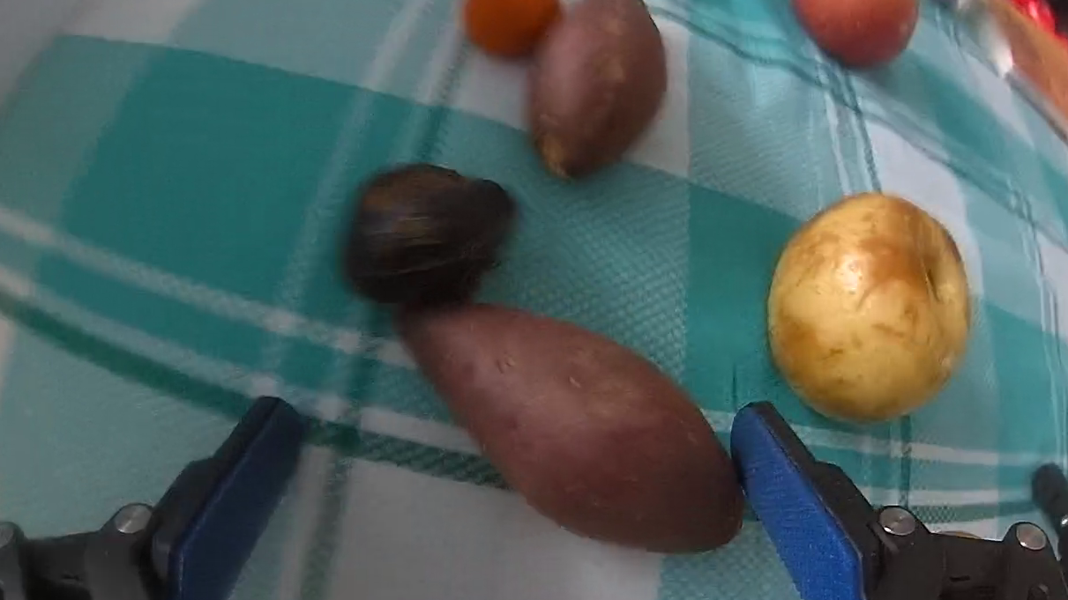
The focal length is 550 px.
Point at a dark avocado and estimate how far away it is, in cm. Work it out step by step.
Pixel: (426, 233)
Opposite edges: (348, 220), (499, 261)
Apparent size = sqrt((499 - 348)**2 + (261 - 220)**2) = 156 px
Actual size ~ 3.4 cm
Depth = focal length * actual size / apparent size = 550 * 3.4 / 156 = 12.0 cm
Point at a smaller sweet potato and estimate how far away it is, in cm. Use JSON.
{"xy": [593, 78], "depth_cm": 13.3}
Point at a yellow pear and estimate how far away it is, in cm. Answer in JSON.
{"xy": [867, 307], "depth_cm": 10.7}
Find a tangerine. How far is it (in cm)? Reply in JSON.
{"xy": [510, 8], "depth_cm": 15.7}
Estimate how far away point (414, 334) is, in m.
0.118
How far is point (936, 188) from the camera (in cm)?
20.4
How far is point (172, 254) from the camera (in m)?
0.122
